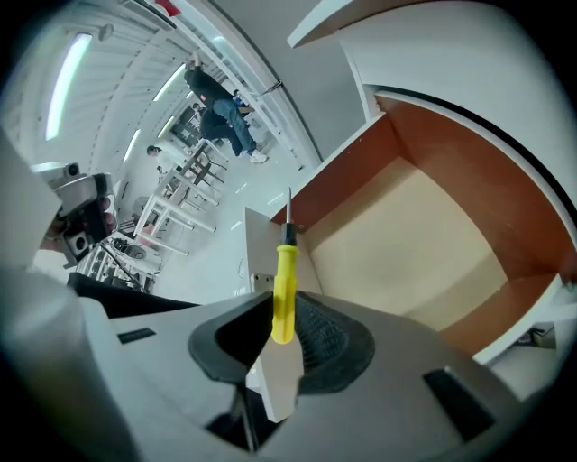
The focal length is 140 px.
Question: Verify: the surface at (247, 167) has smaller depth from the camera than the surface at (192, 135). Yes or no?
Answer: yes

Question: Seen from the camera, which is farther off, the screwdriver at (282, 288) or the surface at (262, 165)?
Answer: surface at (262, 165)

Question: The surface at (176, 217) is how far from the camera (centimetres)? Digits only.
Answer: 199

